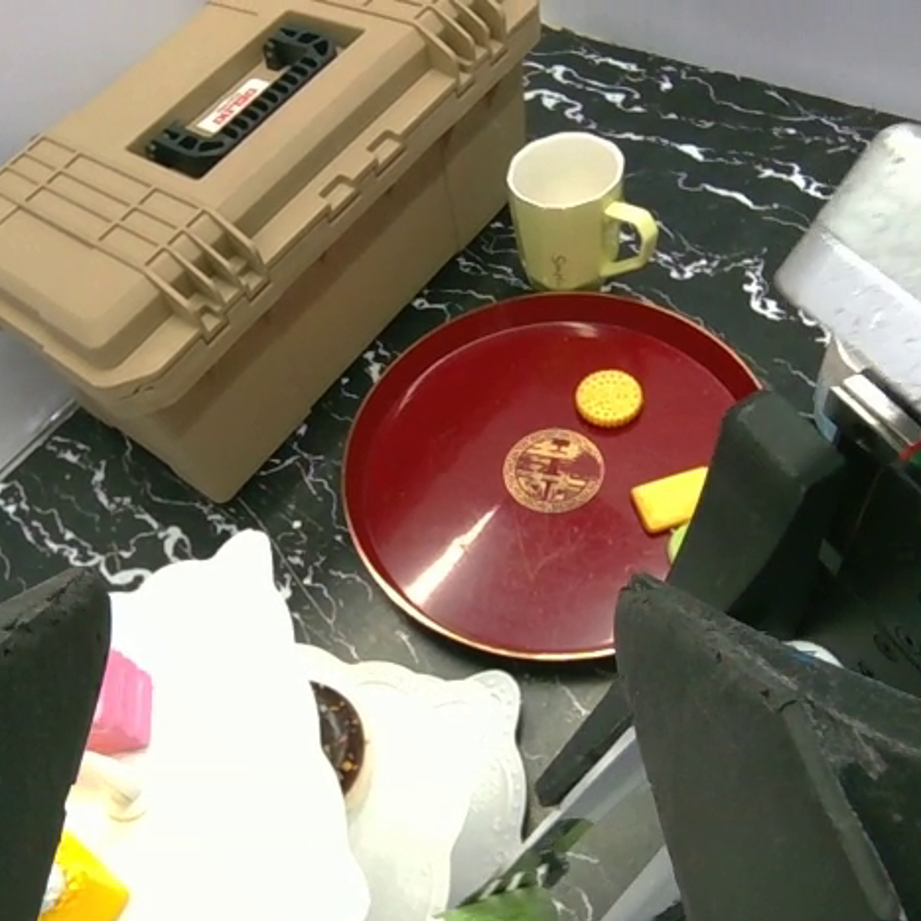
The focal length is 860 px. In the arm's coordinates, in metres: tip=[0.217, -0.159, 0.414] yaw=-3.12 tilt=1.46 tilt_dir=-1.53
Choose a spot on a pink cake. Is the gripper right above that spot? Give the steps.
Pink cake: at (119, 734)
Going straight down, the gripper lands at: (508, 893)
Offset right in the image: about -0.114 m
Offset up in the image: about 0.019 m
Image right, in the arm's axes = (cos(yaw), sin(yaw)) = (cos(-3.12), sin(-3.12)) = (-1.000, -0.022)
Image up, in the arm's axes = (-sin(yaw), cos(yaw)) = (0.022, -1.000)
Move = offset right * image right + offset up * image up = -0.114 * (-1.000, -0.022) + 0.019 * (0.022, -1.000) = (0.114, -0.016) m
Target = tip + move = (0.217, -0.159) + (0.114, -0.016) = (0.331, -0.175) m
Length of the move = sqrt(0.114^2 + (-0.016)^2) = 0.115 m
Lined up (within 0.02 m)? 0.115 >= 0.02, so no
